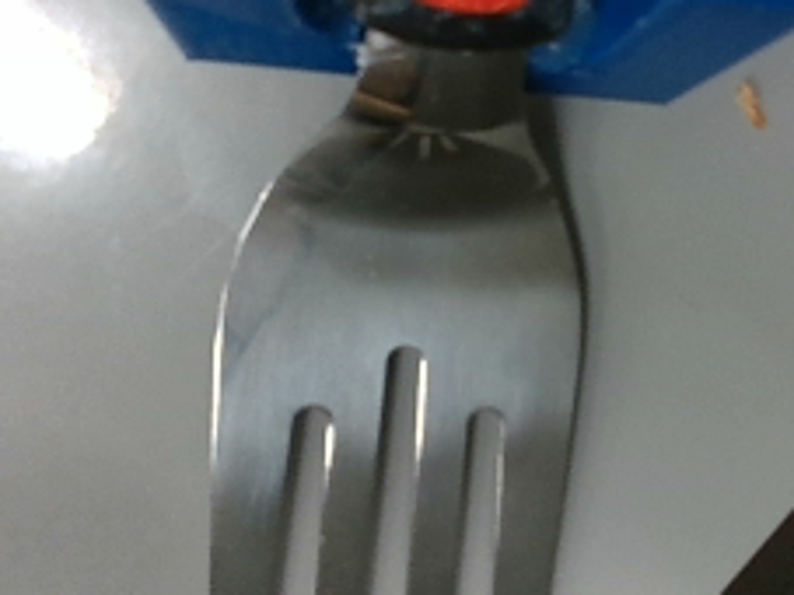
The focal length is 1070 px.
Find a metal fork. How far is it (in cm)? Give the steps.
Location: (410, 246)
Opposite edges: (219, 341), (579, 347)
Apparent size = √((579 - 219)² + (347 - 341)²) = 360 px
Actual size ≈ 4.3 cm
Depth = focal length · actual size / apparent size = 1070 · 4.3 / 360 = 12.8 cm
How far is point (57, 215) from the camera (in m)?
0.120
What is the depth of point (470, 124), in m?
0.117
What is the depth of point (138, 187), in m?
0.121
